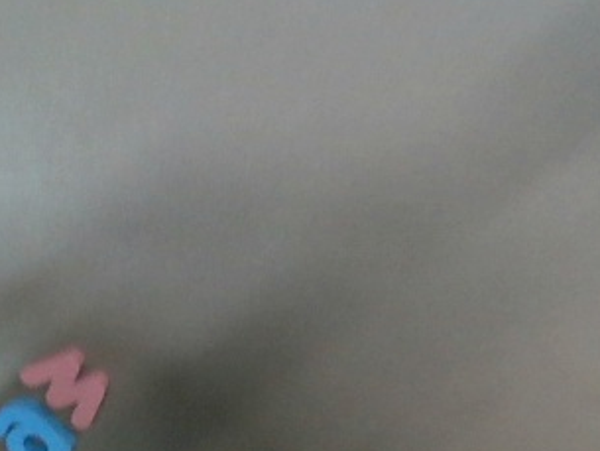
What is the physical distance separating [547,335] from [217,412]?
0.485ft

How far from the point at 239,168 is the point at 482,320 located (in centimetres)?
11.7

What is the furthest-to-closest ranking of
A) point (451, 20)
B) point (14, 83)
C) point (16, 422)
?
point (16, 422) → point (14, 83) → point (451, 20)

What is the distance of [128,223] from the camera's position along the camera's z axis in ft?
1.040

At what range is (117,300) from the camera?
327mm

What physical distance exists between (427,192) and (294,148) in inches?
2.16

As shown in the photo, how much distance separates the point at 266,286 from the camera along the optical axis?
319 millimetres

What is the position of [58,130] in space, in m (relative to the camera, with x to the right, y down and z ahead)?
(-0.091, -0.035, 0.310)

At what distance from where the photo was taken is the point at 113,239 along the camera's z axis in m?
0.320

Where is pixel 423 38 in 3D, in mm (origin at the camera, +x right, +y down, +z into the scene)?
(46, -69, 286)

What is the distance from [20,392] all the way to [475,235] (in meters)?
0.207

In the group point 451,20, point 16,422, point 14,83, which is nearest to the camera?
point 451,20

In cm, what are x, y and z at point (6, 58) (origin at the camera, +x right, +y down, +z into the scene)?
(-10.7, -6.1, 30.4)

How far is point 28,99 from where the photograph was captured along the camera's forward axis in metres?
0.307

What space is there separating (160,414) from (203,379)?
27mm

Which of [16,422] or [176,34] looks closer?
[176,34]

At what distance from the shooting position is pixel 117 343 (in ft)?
1.090

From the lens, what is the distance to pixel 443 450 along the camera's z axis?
1.087 ft

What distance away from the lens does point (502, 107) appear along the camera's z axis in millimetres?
289

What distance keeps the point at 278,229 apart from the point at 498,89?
0.102 metres

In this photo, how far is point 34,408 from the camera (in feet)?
1.108

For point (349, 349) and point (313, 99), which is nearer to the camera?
point (313, 99)
